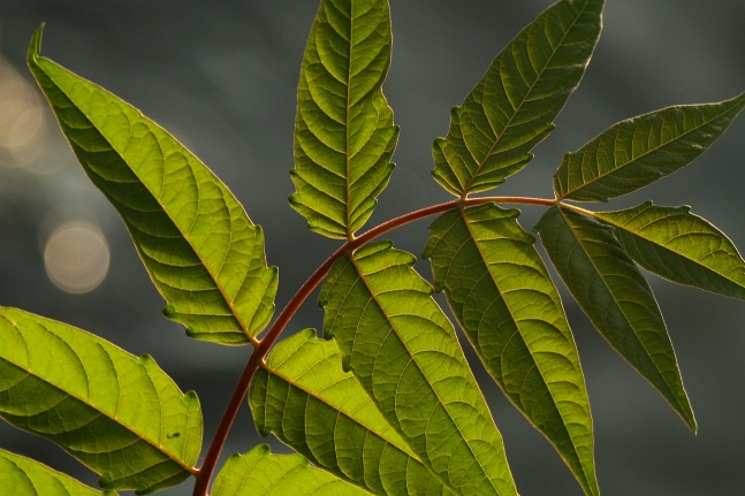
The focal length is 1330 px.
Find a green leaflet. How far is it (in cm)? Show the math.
Location: (167, 210)
Endpoints: (33, 37), (261, 329)
Size in pixels = √((261 - 33)² + (329 - 37)²) = 370 px
True size ≈ 8.4 cm
Depth = focal length · true size / size in pixels = 1330 · 8.4 / 370 = 30.2 cm
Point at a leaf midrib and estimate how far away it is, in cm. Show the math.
Location: (164, 207)
Endpoints: (37, 55), (253, 341)
Size in pixels = √((253 - 37)² + (341 - 55)²) = 358 px
True size ≈ 8.4 cm
Depth = focal length · true size / size in pixels = 1330 · 8.4 / 358 = 31.2 cm
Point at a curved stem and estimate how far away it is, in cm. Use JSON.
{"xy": [286, 320], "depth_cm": 30.3}
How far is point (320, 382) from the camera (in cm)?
31.2
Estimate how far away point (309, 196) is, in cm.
31.1
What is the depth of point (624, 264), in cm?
30.8
